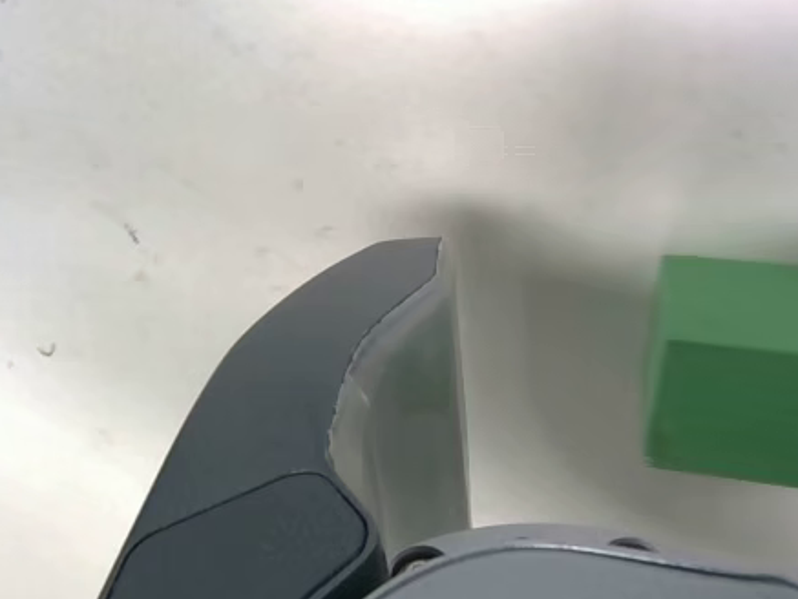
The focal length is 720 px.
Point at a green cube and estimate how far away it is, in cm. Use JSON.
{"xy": [755, 351], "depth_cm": 15.4}
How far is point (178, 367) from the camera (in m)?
0.255
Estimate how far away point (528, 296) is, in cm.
20.5
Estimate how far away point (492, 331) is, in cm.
21.5
